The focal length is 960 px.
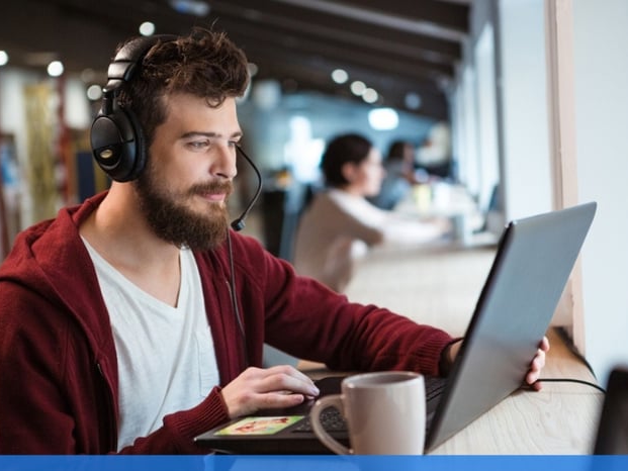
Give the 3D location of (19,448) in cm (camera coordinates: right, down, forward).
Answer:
(-41, 29, 132)

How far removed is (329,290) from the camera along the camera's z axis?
1952 mm

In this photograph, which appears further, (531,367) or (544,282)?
(531,367)

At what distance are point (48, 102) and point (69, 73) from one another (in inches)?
16.3

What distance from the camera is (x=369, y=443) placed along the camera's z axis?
950mm

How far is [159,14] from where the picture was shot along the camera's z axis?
11.1 metres

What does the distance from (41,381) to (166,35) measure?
0.64m

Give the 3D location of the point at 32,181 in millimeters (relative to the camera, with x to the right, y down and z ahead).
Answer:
(-2982, -574, 10138)

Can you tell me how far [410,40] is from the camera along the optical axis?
32.6 ft

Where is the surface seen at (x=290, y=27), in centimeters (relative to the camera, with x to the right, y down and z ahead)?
(-28, -248, 1143)

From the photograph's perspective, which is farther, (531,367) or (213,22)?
(213,22)

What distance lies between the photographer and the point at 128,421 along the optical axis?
156 centimetres

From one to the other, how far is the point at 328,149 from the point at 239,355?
10.4 ft

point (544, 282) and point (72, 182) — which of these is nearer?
point (544, 282)

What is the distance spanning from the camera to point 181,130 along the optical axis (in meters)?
1.59

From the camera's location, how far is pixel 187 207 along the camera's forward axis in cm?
160

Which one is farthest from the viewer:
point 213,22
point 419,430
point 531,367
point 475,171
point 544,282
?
point 475,171

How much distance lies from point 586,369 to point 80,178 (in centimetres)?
344

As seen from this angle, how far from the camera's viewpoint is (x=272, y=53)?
47.7ft

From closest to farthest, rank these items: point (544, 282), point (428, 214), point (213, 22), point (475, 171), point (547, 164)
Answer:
point (544, 282) → point (213, 22) → point (547, 164) → point (428, 214) → point (475, 171)

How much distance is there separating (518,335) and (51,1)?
955 centimetres

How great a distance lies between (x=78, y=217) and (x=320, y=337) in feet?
1.75

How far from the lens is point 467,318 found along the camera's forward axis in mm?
2473
